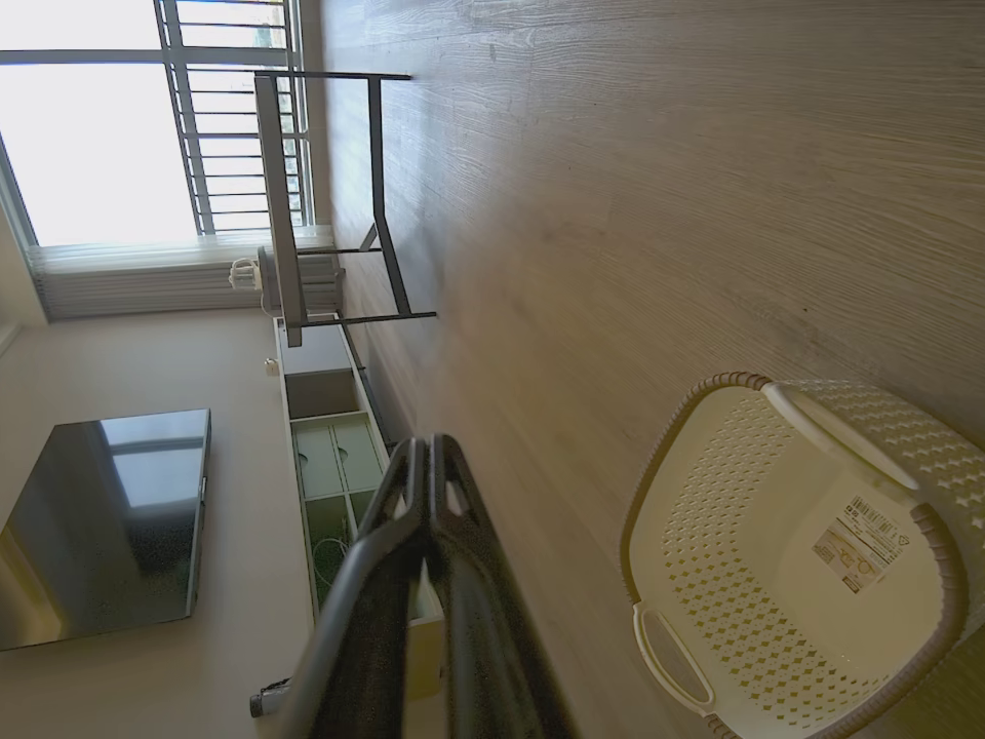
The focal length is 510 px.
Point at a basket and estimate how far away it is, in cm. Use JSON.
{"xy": [832, 535], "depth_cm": 45.2}
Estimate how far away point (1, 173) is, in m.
3.204
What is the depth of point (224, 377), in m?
3.035
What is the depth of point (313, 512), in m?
1.732
